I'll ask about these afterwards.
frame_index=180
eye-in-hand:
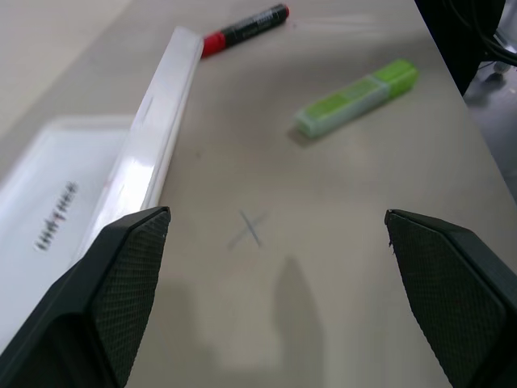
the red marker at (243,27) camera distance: 33.3 centimeters
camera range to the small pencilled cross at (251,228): 18.5 centimeters
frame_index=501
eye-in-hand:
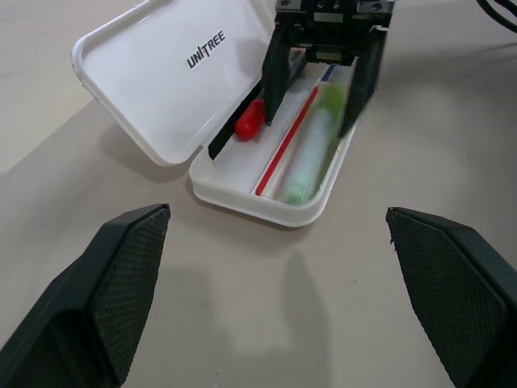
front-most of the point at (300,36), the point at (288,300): The point at (288,300)
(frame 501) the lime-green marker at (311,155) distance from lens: 21.6 centimeters
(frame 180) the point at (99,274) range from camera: 6.1 centimeters
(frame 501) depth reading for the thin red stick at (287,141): 23.3 centimeters
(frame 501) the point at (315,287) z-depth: 16.1 centimeters
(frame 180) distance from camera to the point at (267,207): 19.4 centimeters
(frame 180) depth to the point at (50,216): 19.9 centimeters
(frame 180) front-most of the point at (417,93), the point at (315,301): The point at (315,301)
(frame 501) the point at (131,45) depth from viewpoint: 18.7 centimeters
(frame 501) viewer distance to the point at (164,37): 20.4 centimeters
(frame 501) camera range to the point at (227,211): 20.5 centimeters
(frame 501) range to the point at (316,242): 17.9 centimeters
